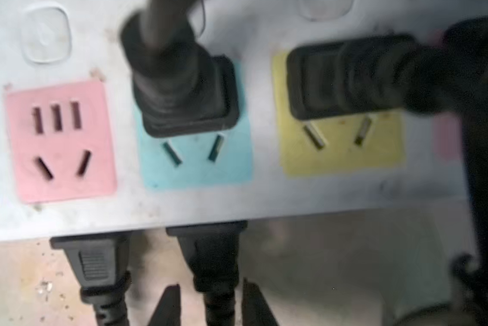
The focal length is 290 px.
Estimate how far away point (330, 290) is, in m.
0.11
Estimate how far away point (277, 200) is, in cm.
8.7
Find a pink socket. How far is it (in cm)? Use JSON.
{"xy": [59, 141], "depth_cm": 9.1}
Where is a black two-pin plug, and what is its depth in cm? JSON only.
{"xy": [209, 248], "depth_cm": 9.8}
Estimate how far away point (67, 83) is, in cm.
9.0
